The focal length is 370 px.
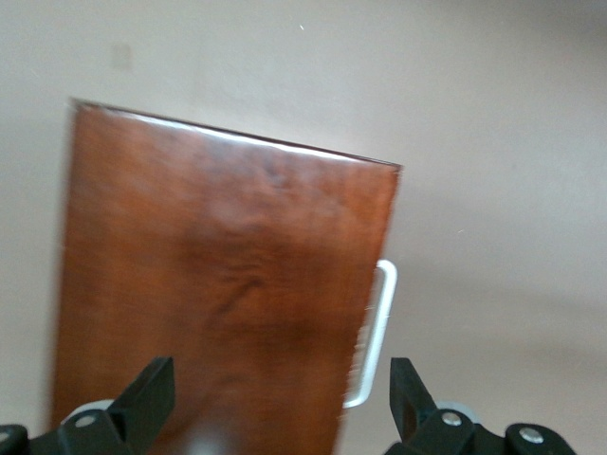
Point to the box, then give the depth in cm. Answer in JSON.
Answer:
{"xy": [219, 293], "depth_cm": 30.3}

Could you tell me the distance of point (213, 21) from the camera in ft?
1.496

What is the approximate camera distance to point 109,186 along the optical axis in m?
0.281

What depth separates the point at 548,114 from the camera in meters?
0.515

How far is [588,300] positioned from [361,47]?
516 mm

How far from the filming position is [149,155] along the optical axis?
0.280 meters

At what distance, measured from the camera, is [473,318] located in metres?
0.559

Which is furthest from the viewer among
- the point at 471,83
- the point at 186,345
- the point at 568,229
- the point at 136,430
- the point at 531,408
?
the point at 531,408

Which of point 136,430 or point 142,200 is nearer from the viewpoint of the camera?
point 136,430

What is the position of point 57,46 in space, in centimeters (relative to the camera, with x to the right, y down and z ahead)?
(-30.4, -22.6, 44.5)

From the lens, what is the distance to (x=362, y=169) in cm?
29.7

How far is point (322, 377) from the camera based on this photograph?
1.066 feet

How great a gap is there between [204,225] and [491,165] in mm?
423

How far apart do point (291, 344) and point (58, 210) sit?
37.5cm

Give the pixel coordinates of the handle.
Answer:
[376,337]

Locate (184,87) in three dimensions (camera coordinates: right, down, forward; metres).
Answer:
(-0.156, -0.184, 0.467)

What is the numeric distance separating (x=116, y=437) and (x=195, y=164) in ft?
0.713

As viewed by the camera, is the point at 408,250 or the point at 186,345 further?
the point at 408,250

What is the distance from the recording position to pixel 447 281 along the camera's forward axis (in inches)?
21.45
